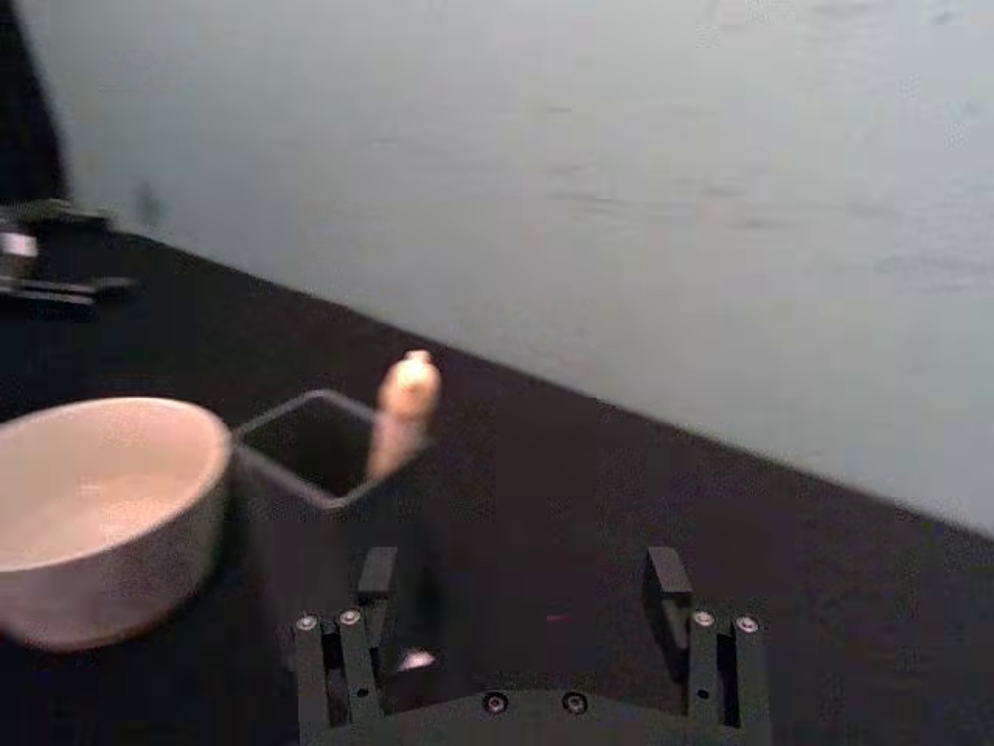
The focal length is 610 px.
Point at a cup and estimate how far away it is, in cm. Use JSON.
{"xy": [163, 547], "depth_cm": 27.6}
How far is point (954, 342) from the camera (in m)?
0.361
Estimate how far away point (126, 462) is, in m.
0.352
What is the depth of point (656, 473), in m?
0.424
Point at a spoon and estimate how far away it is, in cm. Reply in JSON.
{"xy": [406, 407], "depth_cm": 21.2}
